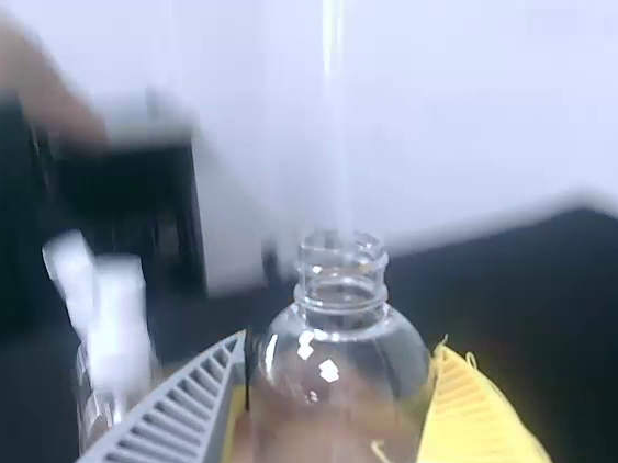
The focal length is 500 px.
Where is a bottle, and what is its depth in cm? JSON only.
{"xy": [343, 381], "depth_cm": 10.7}
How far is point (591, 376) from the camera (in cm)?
41.1
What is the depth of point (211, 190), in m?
1.741
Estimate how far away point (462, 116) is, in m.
0.995
